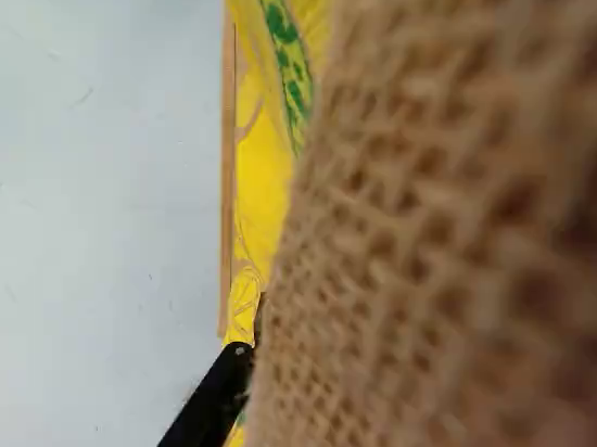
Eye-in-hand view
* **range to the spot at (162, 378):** 0.717 meters.
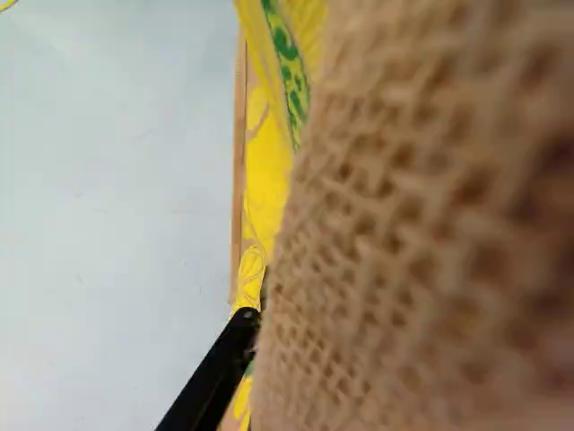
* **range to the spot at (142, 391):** 0.798 meters.
